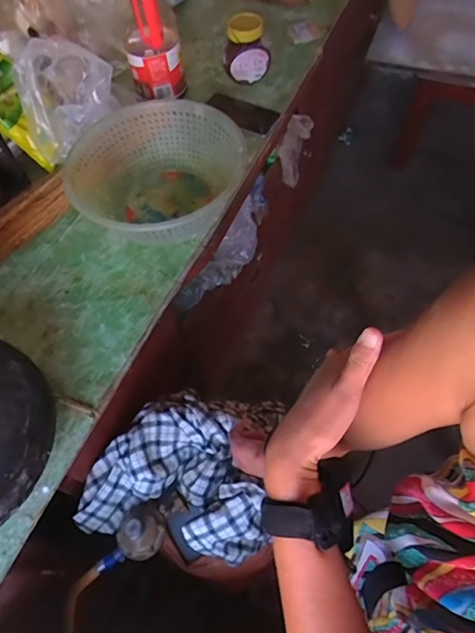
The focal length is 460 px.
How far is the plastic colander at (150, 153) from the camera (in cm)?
81.1
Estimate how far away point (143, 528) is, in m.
0.744
